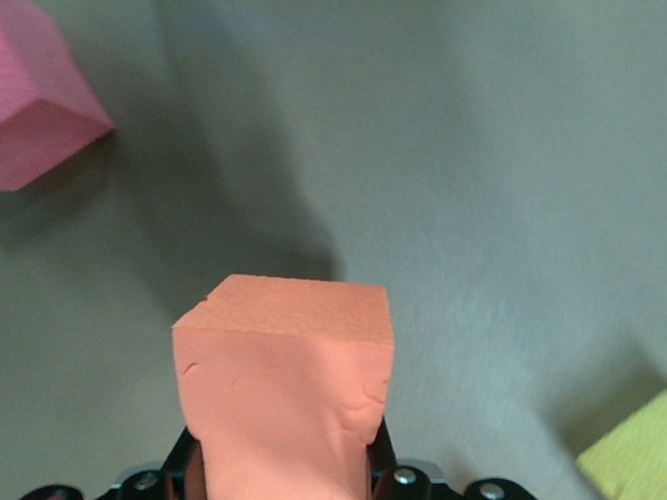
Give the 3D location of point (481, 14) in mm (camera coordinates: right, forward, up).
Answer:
(67, 217, 106)

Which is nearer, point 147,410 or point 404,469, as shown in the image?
point 404,469

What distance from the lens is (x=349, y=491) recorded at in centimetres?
13.4

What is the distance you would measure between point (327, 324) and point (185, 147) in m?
0.133

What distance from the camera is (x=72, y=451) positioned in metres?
0.231

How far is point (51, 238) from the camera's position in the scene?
0.740 ft

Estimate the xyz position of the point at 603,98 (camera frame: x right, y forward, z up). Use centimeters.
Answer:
(12.1, 21.9, 6.8)

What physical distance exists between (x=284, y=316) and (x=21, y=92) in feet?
0.401

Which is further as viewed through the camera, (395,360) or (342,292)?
(395,360)

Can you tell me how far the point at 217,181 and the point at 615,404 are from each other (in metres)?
0.214

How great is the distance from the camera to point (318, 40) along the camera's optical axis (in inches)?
8.62

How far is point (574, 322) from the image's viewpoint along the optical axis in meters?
0.224

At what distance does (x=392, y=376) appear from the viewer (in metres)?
0.227

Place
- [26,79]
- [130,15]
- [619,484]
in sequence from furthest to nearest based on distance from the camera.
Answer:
[130,15]
[619,484]
[26,79]

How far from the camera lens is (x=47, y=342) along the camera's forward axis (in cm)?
22.8

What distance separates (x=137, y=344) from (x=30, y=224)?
0.255 feet

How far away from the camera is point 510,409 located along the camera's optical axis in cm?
22.7

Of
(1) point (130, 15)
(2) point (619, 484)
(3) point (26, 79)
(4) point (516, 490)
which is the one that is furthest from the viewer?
(1) point (130, 15)

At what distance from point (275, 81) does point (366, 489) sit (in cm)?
17.3

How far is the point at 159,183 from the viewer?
22.4 cm

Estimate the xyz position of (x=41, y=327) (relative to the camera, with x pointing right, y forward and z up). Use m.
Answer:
(-0.143, 0.228, -0.038)

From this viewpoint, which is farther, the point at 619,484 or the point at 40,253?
the point at 40,253

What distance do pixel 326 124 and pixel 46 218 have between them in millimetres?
141
